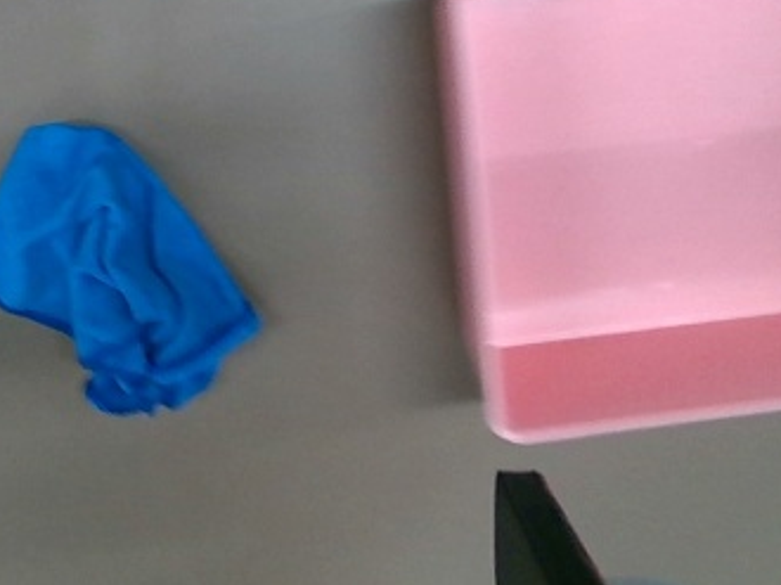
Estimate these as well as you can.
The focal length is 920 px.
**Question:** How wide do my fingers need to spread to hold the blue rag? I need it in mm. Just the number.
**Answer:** 105

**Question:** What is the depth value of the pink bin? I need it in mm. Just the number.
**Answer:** 537

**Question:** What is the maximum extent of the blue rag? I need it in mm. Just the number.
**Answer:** 171

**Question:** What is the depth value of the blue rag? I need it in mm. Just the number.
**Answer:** 509

